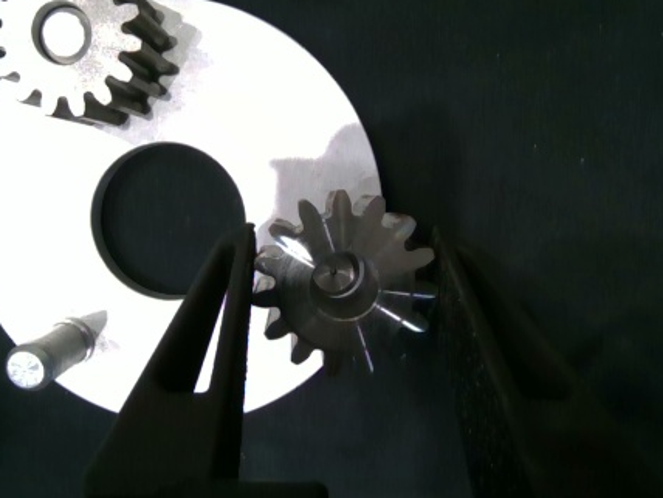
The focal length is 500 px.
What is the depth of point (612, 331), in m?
0.169
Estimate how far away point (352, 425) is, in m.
0.178
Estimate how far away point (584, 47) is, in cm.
15.4
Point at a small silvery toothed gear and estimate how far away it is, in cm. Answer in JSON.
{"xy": [338, 289], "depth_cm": 11.7}
